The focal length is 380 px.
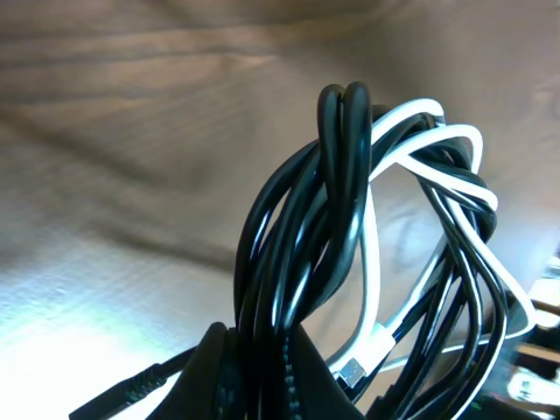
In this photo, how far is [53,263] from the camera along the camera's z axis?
0.586 ft

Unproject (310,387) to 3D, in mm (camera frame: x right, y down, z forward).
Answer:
(5, 30, 64)

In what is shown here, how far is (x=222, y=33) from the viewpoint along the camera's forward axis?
0.776ft

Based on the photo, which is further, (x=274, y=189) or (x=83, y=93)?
(x=83, y=93)

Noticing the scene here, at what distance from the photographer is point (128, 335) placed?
0.672 feet

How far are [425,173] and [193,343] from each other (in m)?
0.18

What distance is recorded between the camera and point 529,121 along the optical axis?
0.59 m

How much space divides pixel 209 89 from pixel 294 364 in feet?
0.64

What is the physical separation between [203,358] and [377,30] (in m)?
0.34

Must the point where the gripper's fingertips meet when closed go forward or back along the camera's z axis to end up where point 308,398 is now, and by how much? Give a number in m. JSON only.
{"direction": "back", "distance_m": 0.033}

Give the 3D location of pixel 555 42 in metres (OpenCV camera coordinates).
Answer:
(0.458, -0.279, 0.653)

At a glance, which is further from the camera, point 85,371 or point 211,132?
point 211,132

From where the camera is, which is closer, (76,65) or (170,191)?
(76,65)

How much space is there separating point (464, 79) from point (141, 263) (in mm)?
418

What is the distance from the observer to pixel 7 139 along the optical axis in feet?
0.54

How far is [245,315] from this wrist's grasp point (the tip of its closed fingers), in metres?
0.01

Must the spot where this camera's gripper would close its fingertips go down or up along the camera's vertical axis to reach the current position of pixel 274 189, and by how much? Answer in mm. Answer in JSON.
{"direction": "up", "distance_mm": 39}

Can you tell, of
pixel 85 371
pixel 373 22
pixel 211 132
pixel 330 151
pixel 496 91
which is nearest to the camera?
pixel 330 151

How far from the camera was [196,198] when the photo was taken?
229mm

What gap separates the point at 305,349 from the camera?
7.9 cm

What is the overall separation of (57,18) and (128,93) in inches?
1.83

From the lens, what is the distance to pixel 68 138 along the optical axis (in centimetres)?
18.1

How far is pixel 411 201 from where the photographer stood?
38.5 centimetres

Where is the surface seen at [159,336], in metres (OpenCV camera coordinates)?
(-0.070, 0.074, 0.216)

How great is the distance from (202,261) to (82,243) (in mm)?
71

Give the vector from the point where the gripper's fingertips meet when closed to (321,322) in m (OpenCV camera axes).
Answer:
(0.039, 0.056, 0.211)

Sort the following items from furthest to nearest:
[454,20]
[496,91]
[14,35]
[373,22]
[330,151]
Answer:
[496,91] > [454,20] > [373,22] > [14,35] > [330,151]
